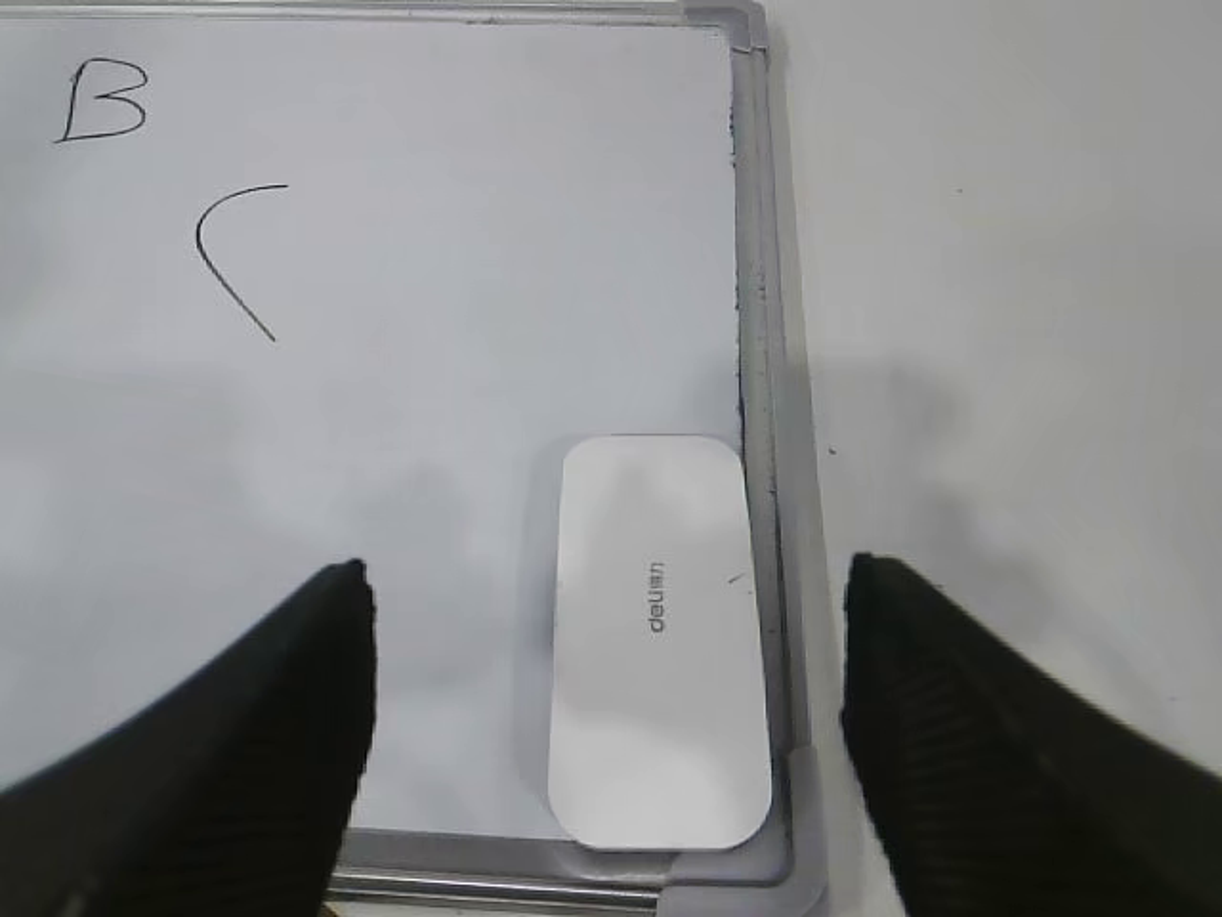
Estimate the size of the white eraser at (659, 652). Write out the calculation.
Real span: about 13.0 cm
Opposite edges: (659, 436), (659, 849)
Span in pixels = 849 - 436 = 413 px
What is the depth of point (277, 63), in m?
0.484
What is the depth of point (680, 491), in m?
0.305
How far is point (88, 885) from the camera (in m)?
0.059
